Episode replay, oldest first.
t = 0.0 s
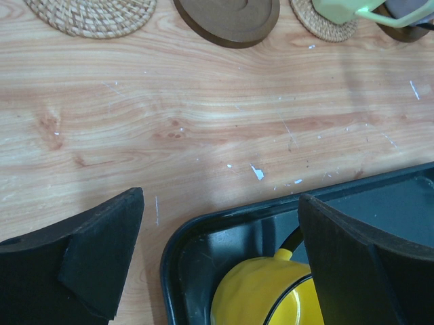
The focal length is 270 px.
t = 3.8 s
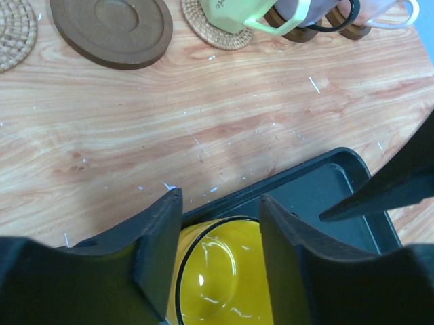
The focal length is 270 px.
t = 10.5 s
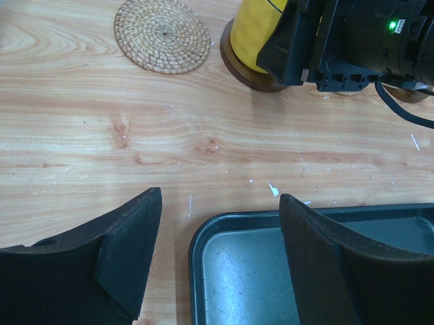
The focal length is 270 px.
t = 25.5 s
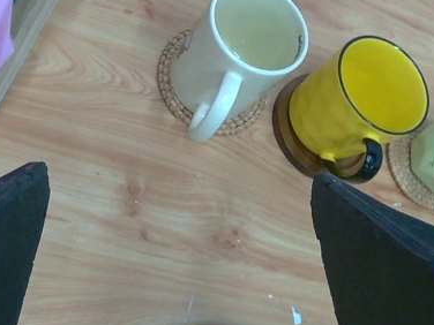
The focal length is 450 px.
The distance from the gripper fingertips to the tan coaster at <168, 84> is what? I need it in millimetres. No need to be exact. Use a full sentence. The straight-line distance between the gripper tips and the tan coaster at <168, 84> is 259 millimeters.
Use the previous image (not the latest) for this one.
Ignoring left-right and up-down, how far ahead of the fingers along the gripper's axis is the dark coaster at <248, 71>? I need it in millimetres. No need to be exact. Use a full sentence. Depth-wise, along the approach, the dark coaster at <248, 71> lies in front of the fingers by 204 millimeters.
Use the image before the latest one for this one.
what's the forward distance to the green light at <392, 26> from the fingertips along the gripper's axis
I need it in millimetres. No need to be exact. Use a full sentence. Only counting the approach direction, the green light at <392, 26> is forward of the fingertip plane by 77 millimeters.
